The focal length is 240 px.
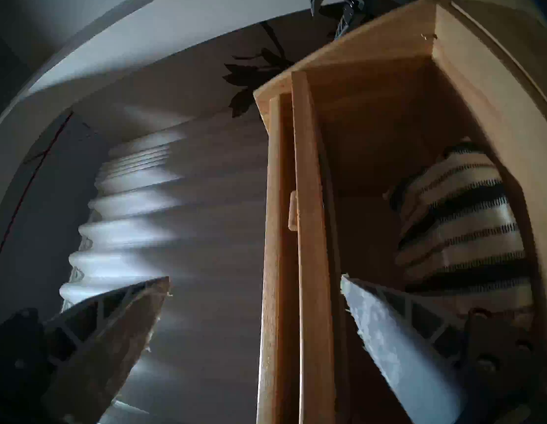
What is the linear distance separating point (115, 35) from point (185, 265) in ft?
3.532

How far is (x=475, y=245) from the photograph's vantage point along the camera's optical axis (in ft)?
0.505

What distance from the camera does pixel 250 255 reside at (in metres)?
1.127

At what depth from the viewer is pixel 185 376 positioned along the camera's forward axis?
93.9 centimetres

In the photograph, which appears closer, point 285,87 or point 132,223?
point 285,87

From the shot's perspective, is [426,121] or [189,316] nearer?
[426,121]

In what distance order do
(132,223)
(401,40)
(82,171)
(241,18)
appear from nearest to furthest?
(401,40) < (241,18) < (132,223) < (82,171)

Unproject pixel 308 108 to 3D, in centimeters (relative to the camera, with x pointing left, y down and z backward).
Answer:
(-3.6, -10.4, -23.6)

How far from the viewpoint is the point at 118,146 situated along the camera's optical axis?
194.1 cm

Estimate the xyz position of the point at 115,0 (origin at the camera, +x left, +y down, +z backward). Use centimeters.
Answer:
(87.7, -120.5, -103.2)

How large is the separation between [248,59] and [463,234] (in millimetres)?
1702

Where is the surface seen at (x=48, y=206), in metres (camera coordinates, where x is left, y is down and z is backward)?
(3.232, -0.088, -2.871)

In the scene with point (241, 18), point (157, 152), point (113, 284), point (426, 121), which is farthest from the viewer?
point (157, 152)

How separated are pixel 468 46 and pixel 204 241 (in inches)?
48.93

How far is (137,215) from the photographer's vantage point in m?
1.469

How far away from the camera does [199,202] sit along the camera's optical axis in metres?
1.391

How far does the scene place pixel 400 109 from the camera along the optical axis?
32.0 centimetres

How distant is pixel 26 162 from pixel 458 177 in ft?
15.109

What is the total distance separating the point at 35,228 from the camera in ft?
8.771

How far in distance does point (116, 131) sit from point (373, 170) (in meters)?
2.250

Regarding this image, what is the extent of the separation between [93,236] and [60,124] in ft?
9.039

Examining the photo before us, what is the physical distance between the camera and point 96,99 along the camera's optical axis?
64.95 inches
